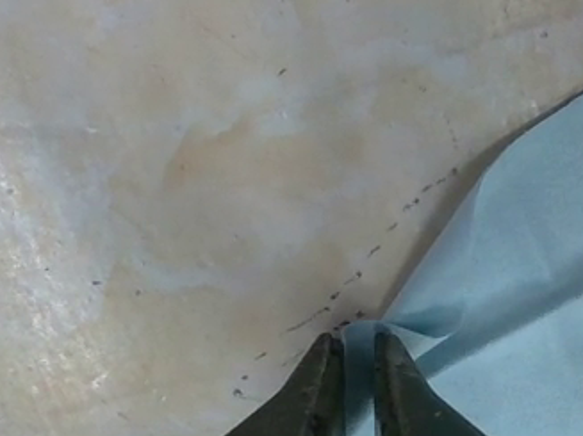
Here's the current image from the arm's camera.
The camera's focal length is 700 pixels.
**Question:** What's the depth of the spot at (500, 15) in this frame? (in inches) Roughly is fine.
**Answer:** 5 in

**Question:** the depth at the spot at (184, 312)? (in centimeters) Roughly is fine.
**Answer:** 15 cm

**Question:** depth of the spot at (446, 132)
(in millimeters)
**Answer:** 138 mm

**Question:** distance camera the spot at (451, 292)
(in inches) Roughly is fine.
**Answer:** 6 in

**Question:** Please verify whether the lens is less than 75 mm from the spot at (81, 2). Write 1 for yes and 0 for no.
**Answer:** 0

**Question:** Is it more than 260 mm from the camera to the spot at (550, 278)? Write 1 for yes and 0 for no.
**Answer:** 0

